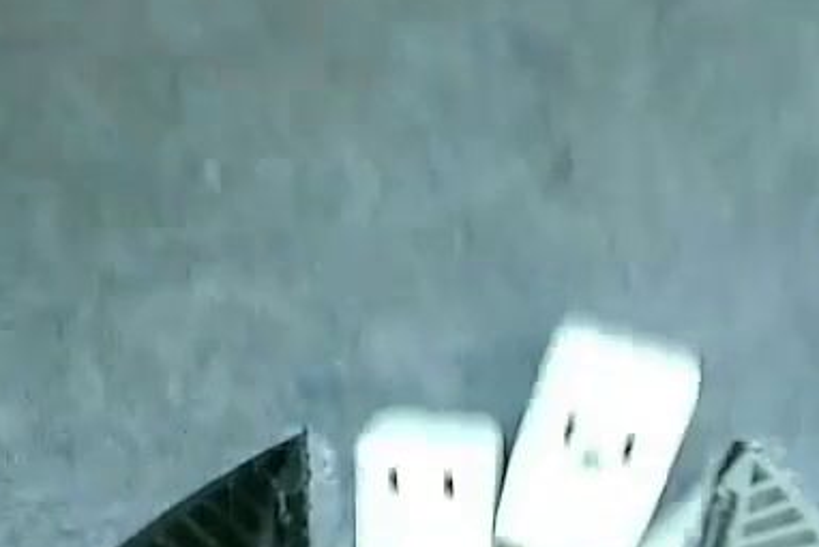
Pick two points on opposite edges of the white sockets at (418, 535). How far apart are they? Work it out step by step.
Real span ~ 3.0 cm
Edges: (355, 531), (494, 540)
Span in the image = sqrt((494 - 355)**2 + (540 - 531)**2) = 139 px
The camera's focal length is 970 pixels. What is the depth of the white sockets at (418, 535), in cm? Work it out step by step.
Distance = focal length * real span / span in the image = 970 * 3.0 / 139 = 20.9 cm
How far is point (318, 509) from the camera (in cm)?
23.0
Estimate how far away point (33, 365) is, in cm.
24.4
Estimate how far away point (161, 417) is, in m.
0.237
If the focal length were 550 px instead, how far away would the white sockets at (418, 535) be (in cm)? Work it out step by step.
Distance = focal length * real span / span in the image = 550 * 3.0 / 139 = 11.9 cm
